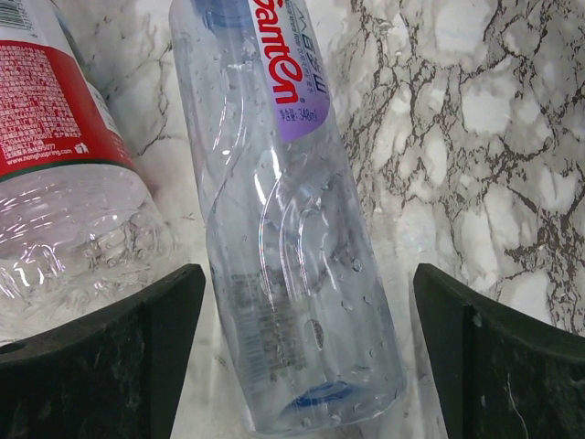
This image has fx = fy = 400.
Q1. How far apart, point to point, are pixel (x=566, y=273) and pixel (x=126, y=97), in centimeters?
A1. Approximately 21.2 centimeters.

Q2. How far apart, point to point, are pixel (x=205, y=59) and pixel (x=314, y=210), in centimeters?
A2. Approximately 6.1 centimeters.

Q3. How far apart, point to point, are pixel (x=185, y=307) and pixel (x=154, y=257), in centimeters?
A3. Approximately 4.2 centimeters.

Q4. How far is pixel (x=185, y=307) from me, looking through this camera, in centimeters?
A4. I'd estimate 13.3 centimeters.

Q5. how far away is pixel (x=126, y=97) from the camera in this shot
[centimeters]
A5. The depth is 19.9 centimeters.

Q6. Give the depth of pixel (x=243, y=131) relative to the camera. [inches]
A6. I'd estimate 5.0 inches.

